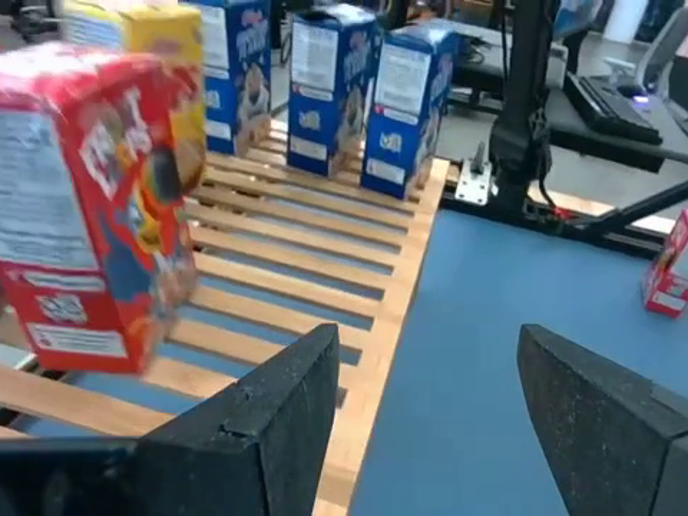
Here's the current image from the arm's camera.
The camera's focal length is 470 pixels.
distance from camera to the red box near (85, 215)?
~163 millimetres
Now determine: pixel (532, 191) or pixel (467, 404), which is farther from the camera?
Pixel (532, 191)
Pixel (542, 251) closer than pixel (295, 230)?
No
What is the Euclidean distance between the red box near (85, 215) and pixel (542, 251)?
~631 millimetres
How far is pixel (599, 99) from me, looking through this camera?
~1082 millimetres
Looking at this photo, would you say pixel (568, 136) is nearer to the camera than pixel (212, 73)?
No
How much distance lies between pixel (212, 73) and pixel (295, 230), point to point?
~147 millimetres
